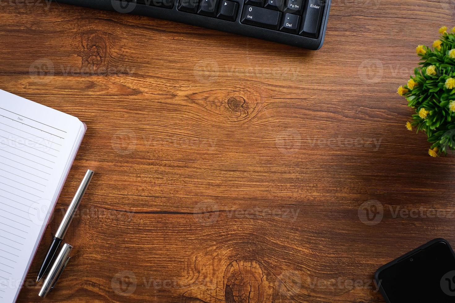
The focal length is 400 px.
Operator: Give me a length estimate for the silver pen at pixel column 65, row 224.
Robot: 11.8 centimetres
Operator: Measure longest side of the keyboard key at pixel column 261, row 17.
Robot: 3.6 centimetres
Operator: Measure longest side of the pen clip.
Robot: 3.6 centimetres
